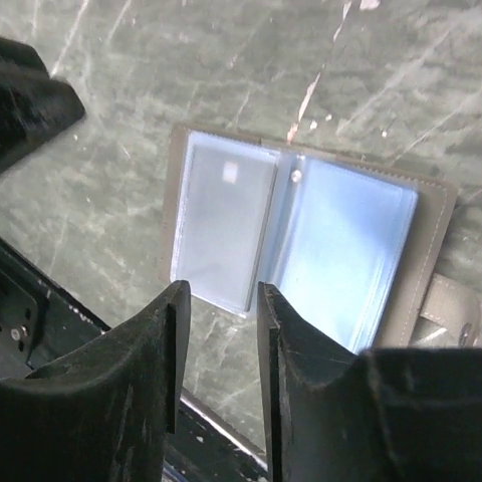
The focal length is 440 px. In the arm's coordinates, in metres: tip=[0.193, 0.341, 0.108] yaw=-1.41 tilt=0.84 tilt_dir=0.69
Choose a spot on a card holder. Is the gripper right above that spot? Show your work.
Card holder: pixel (343, 235)
Where the gripper would land: (313, 249)
Gap right in the picture ≈ 0.016 m
Gap up in the picture ≈ 0.009 m
Picture right, in the arm's axes = (cos(yaw), sin(yaw)) = (cos(-1.41), sin(-1.41)) = (0.160, -0.987)
Picture up, in the arm's axes = (-sin(yaw), cos(yaw)) = (0.987, 0.160)
Move = gap right × picture right + gap up × picture up = 0.016 × (0.160, -0.987) + 0.009 × (0.987, 0.160) = (0.011, -0.014) m
New position = tip + move = (0.193, 0.341) + (0.011, -0.014) = (0.204, 0.327) m
Distance to move = √(0.011² + (-0.014)²) = 0.018 m
Lined up (within 0.02 m)? 0.018 < 0.02, so yes
